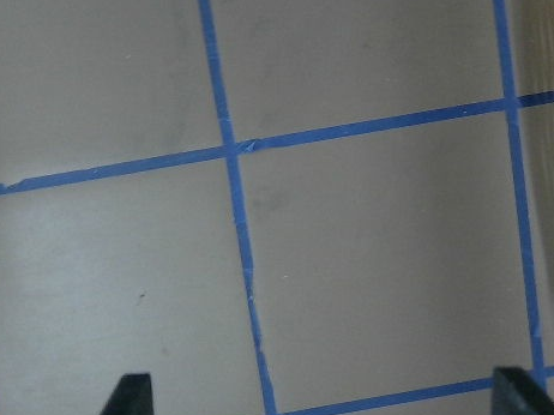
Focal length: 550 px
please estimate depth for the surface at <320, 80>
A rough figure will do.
45 cm
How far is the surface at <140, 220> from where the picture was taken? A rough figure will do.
47 cm
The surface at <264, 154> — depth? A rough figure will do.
46 cm
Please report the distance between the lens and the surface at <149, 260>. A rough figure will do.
48 cm
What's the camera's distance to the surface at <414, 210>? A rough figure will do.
47 cm
